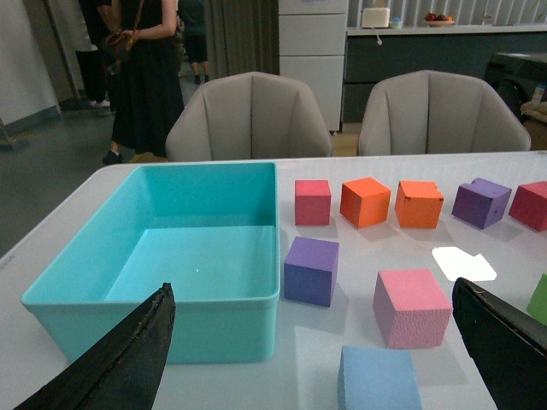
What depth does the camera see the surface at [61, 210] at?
The camera is 26.5in from the surface at [61, 210].
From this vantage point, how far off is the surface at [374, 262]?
19.9in.
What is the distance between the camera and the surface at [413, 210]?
Estimated at 22.0in.
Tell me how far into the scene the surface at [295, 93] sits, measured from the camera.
I'd say 39.8in.
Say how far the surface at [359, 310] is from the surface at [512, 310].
~14.2in
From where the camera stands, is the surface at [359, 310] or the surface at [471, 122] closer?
It looks like the surface at [359, 310] is nearer.
